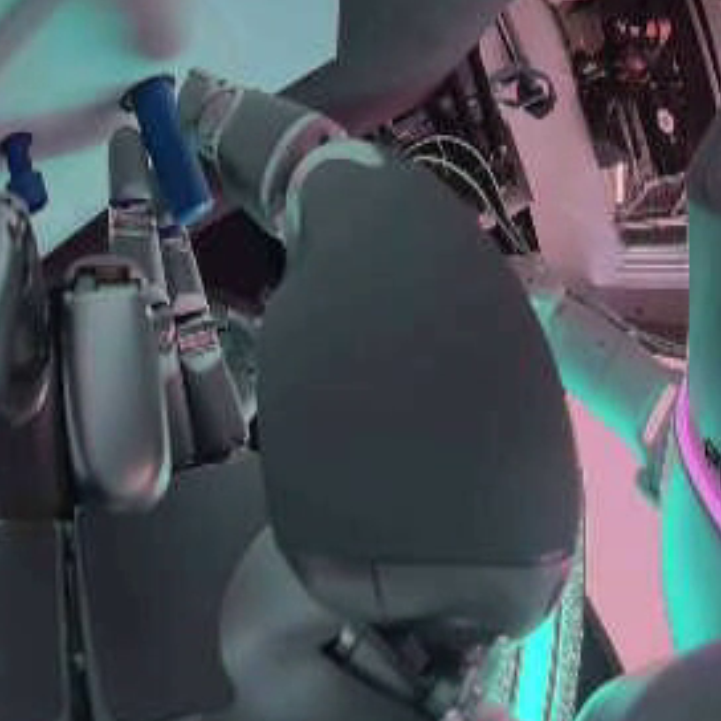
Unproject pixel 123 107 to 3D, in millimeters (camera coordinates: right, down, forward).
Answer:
(-83, -71, 94)

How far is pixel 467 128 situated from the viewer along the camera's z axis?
566 mm

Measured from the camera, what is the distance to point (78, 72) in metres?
0.063

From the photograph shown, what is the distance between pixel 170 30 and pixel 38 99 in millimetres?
45

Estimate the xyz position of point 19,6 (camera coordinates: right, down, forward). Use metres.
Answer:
(-0.070, -0.058, 0.035)

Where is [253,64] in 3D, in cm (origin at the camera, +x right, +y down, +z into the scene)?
(-4.5, -10.8, 13.5)

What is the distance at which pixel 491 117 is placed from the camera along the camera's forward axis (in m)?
0.563

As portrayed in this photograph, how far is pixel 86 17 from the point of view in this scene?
4.9 cm

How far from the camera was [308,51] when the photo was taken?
15.8cm

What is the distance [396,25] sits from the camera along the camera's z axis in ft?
0.639

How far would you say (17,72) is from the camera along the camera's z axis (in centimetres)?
4.6

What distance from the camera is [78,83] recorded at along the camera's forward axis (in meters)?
0.066

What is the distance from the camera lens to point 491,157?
58.7 centimetres
